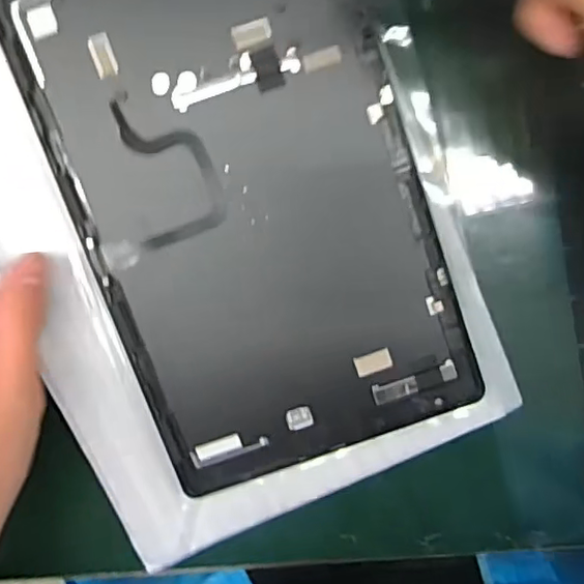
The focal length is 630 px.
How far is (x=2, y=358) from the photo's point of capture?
262mm

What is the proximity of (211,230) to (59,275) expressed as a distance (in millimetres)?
71

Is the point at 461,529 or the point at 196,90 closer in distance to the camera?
the point at 196,90

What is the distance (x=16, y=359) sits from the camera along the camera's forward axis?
26.5cm

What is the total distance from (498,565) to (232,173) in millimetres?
237

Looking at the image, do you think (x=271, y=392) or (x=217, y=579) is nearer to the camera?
(x=271, y=392)

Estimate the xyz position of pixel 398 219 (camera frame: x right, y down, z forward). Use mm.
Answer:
(50, -34, 292)

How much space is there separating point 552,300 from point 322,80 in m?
0.15

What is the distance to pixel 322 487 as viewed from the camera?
31.0cm

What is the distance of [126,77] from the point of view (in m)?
0.28

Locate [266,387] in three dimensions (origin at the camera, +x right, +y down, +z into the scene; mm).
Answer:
(-12, 47, 306)

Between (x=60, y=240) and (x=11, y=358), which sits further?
(x=60, y=240)

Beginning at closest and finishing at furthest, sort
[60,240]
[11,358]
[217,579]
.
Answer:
1. [11,358]
2. [60,240]
3. [217,579]

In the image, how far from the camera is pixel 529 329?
303 millimetres

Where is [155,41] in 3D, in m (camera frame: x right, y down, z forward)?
(-0.059, -0.108, 0.281)

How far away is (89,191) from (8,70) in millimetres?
58

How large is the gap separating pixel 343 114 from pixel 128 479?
0.20 m

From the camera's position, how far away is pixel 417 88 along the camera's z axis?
0.927 feet

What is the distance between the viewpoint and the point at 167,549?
313 mm

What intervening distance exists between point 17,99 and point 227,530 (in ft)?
0.73

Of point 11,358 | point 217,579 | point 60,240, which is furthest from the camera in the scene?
point 217,579

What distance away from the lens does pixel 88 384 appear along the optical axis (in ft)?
1.00

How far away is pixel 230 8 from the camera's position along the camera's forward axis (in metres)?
0.28
